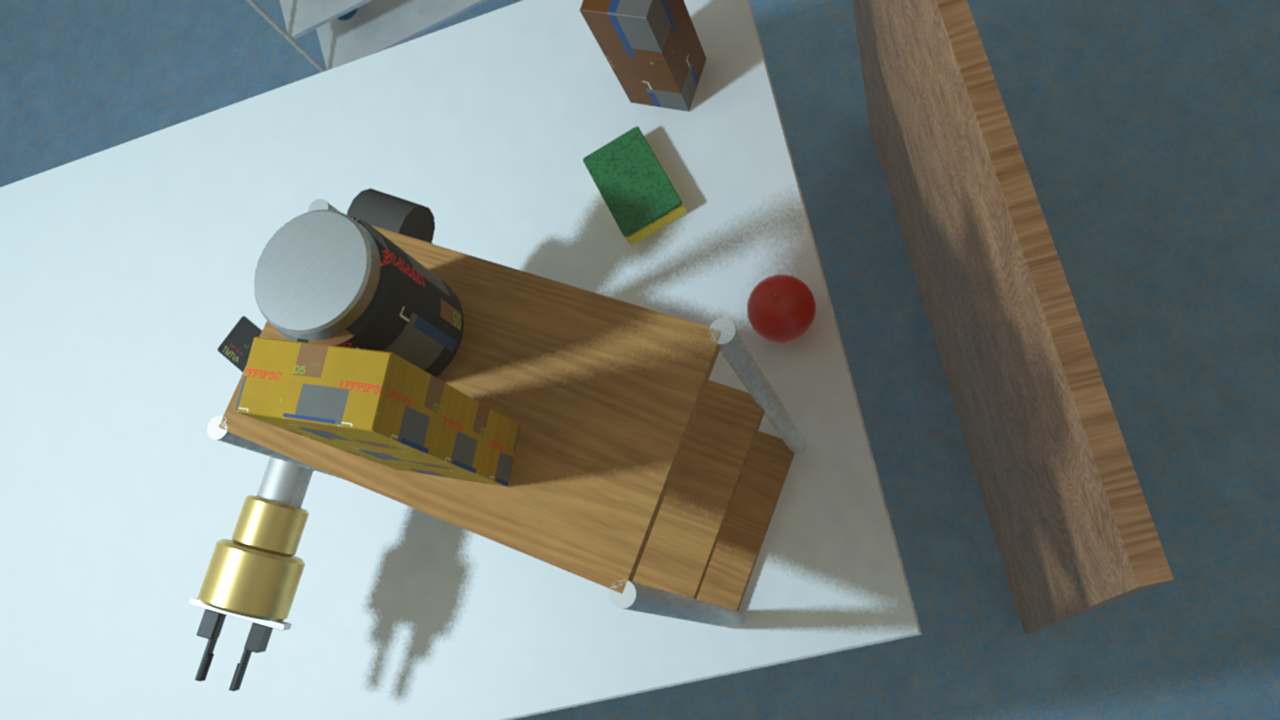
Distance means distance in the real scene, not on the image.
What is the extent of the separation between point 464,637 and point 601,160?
544 mm

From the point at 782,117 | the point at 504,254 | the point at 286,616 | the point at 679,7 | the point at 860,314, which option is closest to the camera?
the point at 286,616

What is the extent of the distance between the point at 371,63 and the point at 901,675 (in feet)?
3.73

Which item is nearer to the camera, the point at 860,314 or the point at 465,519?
the point at 465,519

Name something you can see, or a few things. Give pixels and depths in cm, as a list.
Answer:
- sponge [634, 186]: 115.4 cm
- box [649, 49]: 108.0 cm

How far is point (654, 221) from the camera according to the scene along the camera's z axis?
1.14 meters

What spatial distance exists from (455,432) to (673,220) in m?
0.59

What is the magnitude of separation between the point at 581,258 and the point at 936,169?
39.8 centimetres

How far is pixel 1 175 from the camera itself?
2321 mm

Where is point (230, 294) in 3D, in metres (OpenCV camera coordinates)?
(-0.514, -0.082, 1.302)

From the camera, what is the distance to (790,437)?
97.7cm

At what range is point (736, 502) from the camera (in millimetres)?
1044

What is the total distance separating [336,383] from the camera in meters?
0.55

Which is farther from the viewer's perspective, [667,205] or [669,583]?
[667,205]

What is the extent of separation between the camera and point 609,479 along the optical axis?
2.253 feet

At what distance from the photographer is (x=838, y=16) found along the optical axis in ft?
6.09

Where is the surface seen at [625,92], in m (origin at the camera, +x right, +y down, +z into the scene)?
(-0.017, -0.309, 1.196)

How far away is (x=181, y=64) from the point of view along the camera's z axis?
226.4 cm
